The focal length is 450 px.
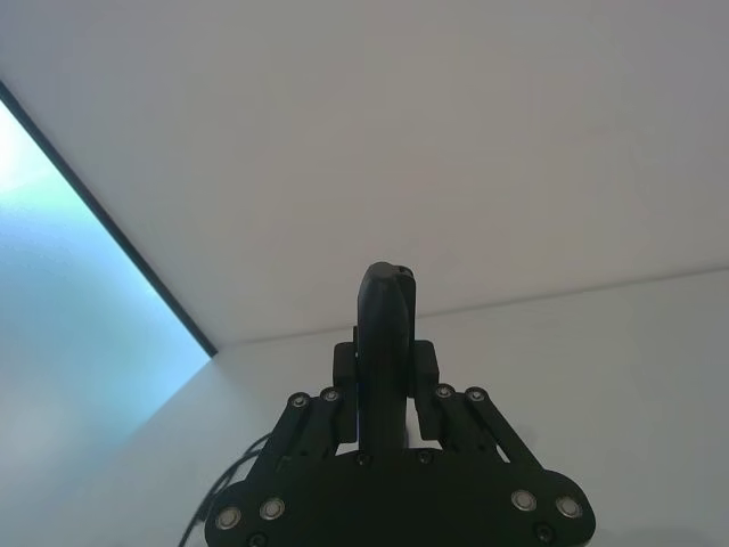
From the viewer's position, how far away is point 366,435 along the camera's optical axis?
6.32 inches

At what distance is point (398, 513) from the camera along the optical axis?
0.327 feet

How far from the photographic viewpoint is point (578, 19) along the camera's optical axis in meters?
0.384

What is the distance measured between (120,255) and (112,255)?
0.049ft

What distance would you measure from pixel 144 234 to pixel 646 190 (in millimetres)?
832

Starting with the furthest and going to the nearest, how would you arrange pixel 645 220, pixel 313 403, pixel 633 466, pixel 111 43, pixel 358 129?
pixel 111 43 > pixel 358 129 > pixel 645 220 > pixel 633 466 > pixel 313 403

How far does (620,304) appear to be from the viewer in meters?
0.465

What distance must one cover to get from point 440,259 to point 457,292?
58mm

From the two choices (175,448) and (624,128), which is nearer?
(624,128)

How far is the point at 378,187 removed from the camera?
22.78 inches

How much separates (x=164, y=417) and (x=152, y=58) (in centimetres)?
58.5

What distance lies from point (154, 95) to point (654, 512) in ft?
2.433

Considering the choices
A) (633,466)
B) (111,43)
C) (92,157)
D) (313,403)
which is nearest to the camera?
(313,403)

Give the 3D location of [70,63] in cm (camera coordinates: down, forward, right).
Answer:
(-32.4, 68.2, -45.7)

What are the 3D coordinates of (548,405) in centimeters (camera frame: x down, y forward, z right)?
(12.2, 41.3, 16.8)

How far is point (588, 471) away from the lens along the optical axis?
33.4 cm

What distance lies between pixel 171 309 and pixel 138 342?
0.109m

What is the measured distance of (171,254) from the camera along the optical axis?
0.870 meters

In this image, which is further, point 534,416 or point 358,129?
point 358,129

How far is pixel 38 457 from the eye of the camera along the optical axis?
2.886ft

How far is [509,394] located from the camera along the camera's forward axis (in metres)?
0.451

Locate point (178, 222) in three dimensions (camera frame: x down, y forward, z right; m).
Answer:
(-0.091, 0.802, -0.339)
